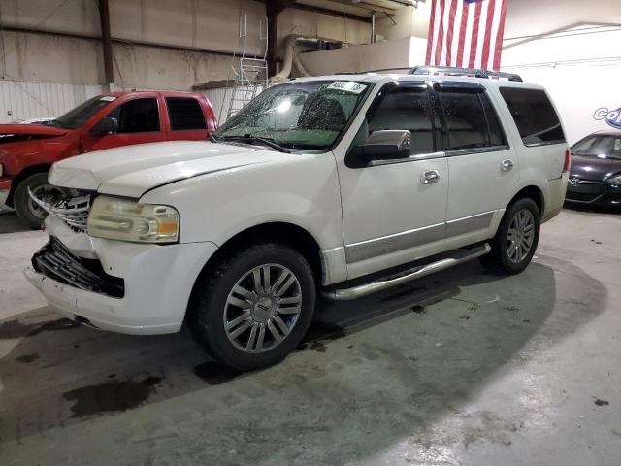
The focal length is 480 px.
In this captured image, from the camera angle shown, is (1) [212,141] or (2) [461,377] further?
(1) [212,141]

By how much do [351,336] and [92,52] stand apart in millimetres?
12017

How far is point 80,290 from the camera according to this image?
2.58 m

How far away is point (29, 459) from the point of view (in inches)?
84.4

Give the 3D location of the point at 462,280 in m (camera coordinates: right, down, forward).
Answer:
(1.46, 0.45, 4.62)

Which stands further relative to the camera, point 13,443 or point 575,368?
point 575,368

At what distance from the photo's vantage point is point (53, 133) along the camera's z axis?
20.9ft

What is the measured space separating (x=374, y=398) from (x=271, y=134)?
6.09ft

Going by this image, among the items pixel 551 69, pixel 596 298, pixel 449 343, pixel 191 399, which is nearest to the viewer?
pixel 191 399

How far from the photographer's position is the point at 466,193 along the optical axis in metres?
3.85

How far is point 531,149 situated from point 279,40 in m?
13.1

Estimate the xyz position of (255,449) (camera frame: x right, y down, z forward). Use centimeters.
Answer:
(-25, 100, 223)

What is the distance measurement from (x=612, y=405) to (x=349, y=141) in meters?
2.11

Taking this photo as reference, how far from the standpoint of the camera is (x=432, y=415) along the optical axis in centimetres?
251

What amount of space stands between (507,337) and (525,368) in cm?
45

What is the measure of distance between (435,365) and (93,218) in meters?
2.18

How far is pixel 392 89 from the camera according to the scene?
341cm

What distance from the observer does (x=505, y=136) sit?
13.8 feet

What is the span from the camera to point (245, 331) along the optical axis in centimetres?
287

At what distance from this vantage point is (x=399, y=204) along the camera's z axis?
336cm

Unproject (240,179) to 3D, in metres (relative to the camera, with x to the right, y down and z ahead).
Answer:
(-0.38, -0.29, 2.63)

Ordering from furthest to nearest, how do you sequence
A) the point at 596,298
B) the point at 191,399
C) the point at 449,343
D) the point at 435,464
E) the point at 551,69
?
the point at 551,69 → the point at 596,298 → the point at 449,343 → the point at 191,399 → the point at 435,464
